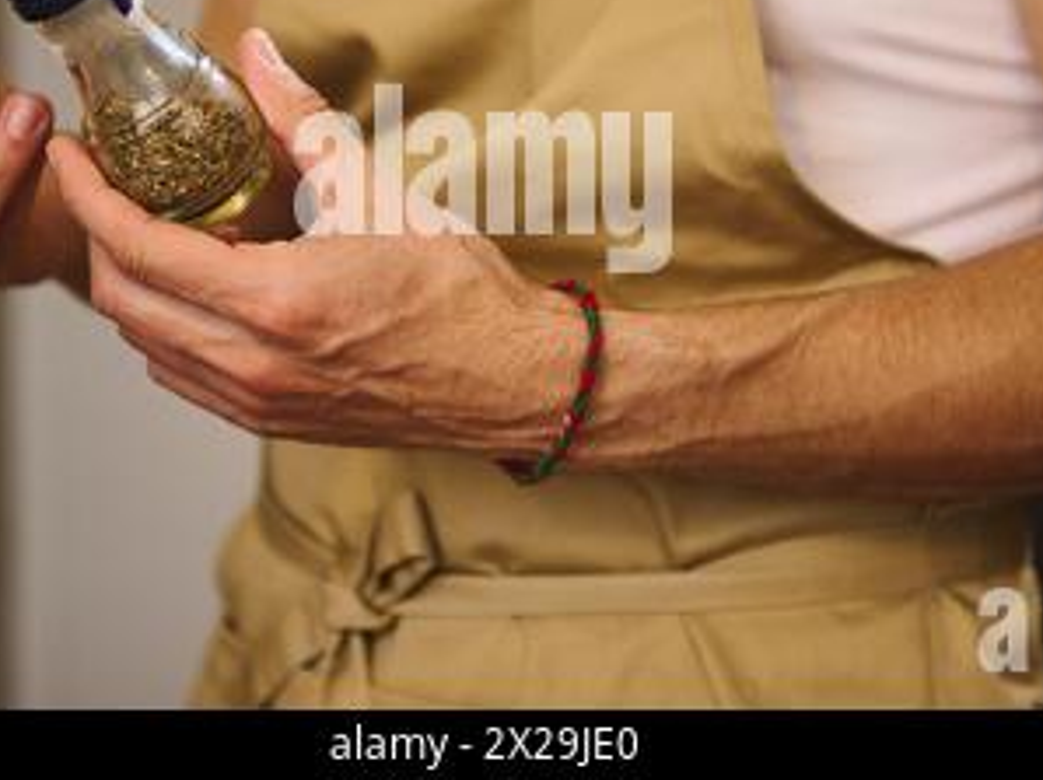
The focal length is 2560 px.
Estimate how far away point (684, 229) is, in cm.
91.5
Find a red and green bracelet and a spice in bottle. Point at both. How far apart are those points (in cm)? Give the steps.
Red and green bracelet: pixel (579, 396), depth ≈ 82.8 cm
Spice in bottle: pixel (138, 78), depth ≈ 77.2 cm
Offset in the image plane ≈ 16.8 cm
Depth offset = 82.8 - 77.2 = 5.6 cm
Total distance = sqrt(offset in the image plane^2 + depth offset^2) = sqrt(16.8^2 + 5.6^2) = 17.7 cm
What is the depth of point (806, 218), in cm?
91.0
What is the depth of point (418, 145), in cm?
95.9
